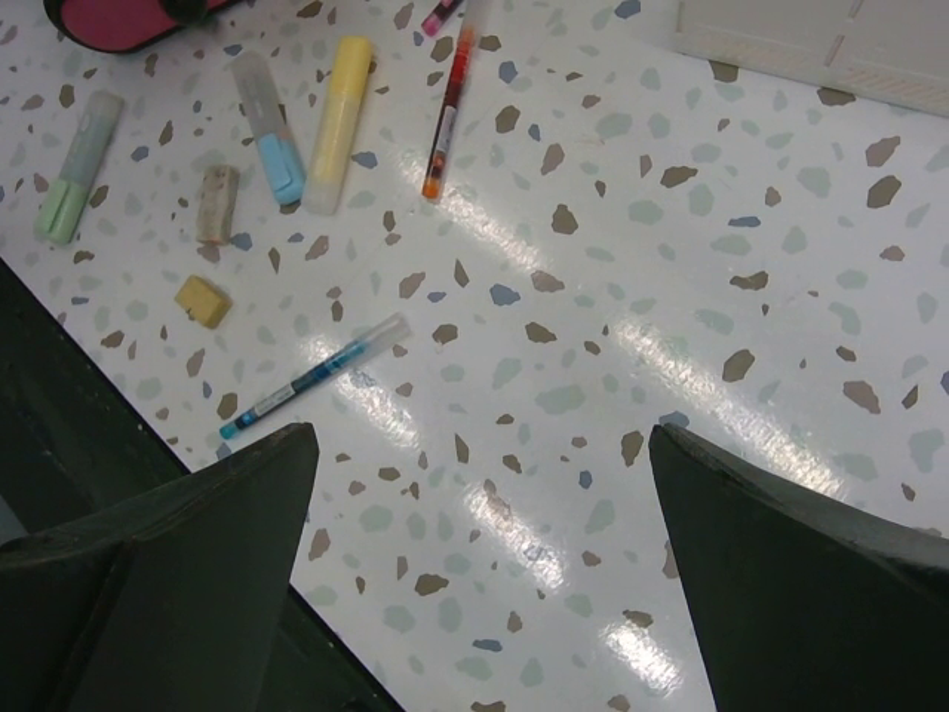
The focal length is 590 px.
If you swept your eyes up from the bottom edge of the picture, which of the blue pen at (390,333) or the red pen at (469,36) would you come to first?
Answer: the blue pen
With a gradient filter shading the upper part of the frame, which of the blue pen at (390,333) or the red pen at (469,36) receives heavier shading?
Answer: the red pen
